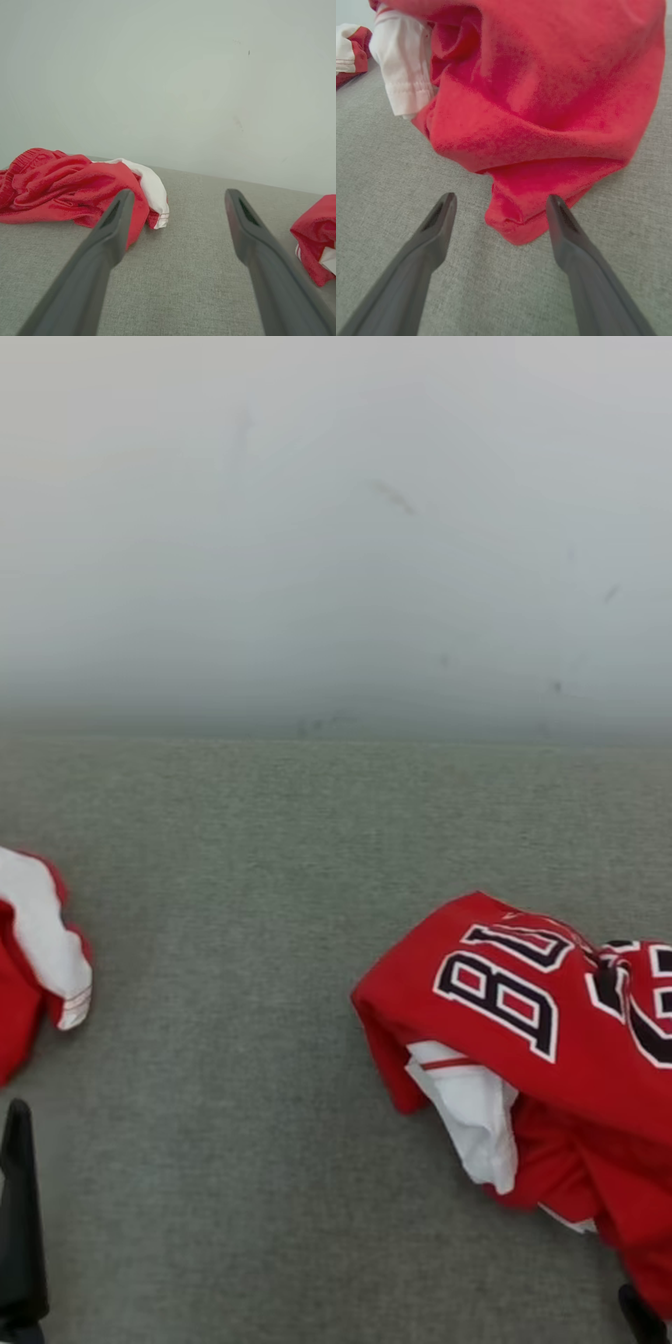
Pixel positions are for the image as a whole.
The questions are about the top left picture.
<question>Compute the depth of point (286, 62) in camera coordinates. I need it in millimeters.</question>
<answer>Around 539 millimeters.</answer>
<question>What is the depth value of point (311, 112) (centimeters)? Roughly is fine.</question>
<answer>58 centimeters, roughly.</answer>
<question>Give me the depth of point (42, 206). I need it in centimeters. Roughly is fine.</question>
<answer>Close to 25 centimeters.</answer>
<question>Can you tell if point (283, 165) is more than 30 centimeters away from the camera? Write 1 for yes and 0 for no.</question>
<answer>1</answer>
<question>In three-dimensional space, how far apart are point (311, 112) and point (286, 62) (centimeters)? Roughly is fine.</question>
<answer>Around 14 centimeters.</answer>
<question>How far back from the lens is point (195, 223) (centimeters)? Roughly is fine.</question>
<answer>Around 29 centimeters.</answer>
